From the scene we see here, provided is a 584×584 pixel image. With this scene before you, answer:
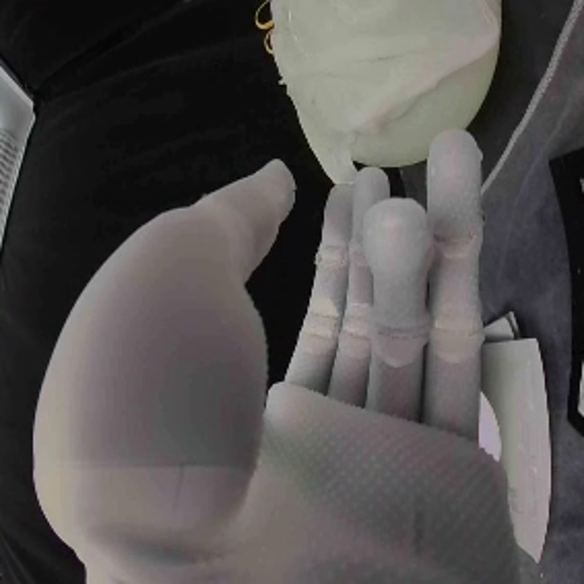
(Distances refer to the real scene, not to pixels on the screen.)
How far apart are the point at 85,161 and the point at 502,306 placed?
3.977ft

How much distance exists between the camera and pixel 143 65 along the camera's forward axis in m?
0.853

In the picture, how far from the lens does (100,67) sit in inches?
34.21

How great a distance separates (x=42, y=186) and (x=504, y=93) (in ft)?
4.623

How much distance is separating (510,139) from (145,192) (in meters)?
0.905

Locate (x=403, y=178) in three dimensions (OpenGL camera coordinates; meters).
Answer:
(0.169, 0.133, -0.387)

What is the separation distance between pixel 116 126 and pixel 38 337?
701mm

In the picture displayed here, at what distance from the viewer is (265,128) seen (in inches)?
29.89

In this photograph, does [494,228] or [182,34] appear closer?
[494,228]

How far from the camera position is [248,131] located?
0.770 m

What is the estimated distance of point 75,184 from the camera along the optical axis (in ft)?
2.685

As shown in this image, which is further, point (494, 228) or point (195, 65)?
point (195, 65)

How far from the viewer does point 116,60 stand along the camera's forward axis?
2.821ft

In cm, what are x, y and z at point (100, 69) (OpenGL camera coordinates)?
(-82.9, 76.8, -86.8)

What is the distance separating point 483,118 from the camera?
0.594 ft

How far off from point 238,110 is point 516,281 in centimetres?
83.0

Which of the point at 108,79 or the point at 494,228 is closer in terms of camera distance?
the point at 494,228

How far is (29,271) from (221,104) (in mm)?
918

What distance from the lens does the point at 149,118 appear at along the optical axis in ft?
2.692

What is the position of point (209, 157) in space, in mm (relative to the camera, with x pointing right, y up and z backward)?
(-248, 324, -779)

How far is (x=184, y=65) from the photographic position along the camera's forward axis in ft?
2.725
